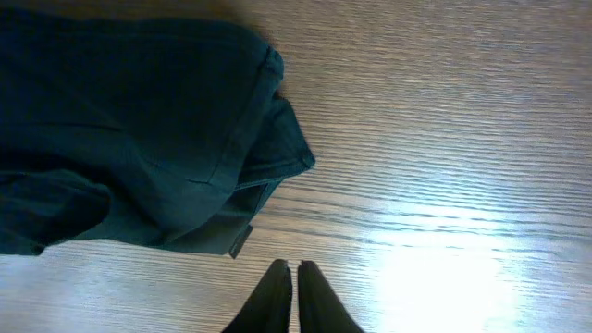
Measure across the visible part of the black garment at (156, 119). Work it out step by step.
Real size ≈ 12.8 cm
Endpoints: (155, 247), (157, 20)
Size in the image = √((157 − 155)² + (247 − 20)²) = 227 px
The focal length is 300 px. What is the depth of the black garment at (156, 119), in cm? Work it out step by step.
Distance from the camera = focal length × real size ÷ size in the image = 300 × 12.8 ÷ 227 = 16.9 cm
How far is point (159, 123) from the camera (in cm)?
16.2
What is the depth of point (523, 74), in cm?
14.5
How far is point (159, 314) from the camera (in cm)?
20.5
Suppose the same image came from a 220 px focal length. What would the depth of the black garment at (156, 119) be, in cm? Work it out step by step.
Distance from the camera = focal length × real size ÷ size in the image = 220 × 12.8 ÷ 227 = 12.4 cm
